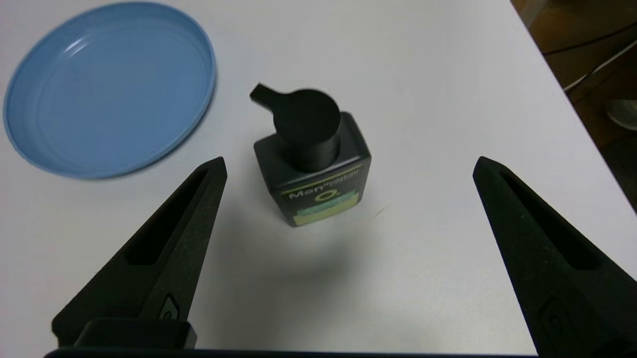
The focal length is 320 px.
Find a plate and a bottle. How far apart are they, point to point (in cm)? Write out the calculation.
Plate: pixel (109, 91), depth ≈ 32.8 cm
Bottle: pixel (312, 157), depth ≈ 16.0 cm
Difference across the image ≈ 22.7 cm
Depth difference = 32.8 − 16.0 = 16.8 cm
Total distance = √(difference across the image² + depth difference²) = √(22.7² + 16.8²) = 28.2 cm
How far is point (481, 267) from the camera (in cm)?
25.3
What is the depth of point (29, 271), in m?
0.271
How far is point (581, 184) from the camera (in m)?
0.273
